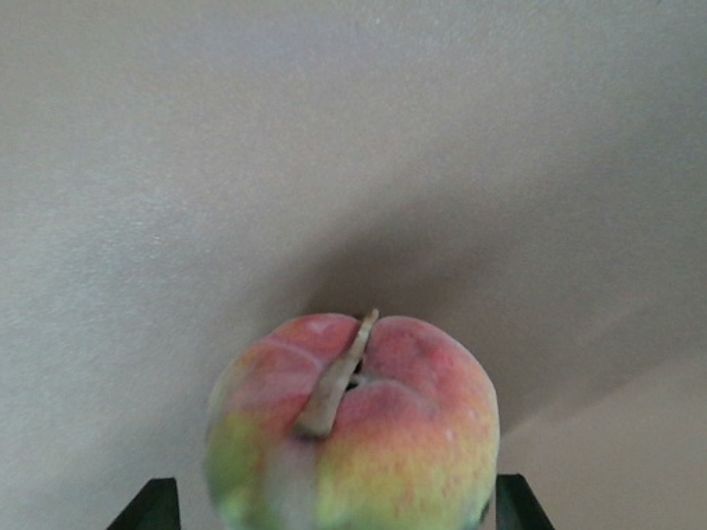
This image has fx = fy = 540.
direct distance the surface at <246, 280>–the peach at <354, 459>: 8 cm.
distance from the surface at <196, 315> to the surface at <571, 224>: 12 cm.
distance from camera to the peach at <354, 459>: 12 cm.
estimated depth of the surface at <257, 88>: 16 cm.
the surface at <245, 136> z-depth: 16 cm.
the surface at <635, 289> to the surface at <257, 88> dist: 13 cm.
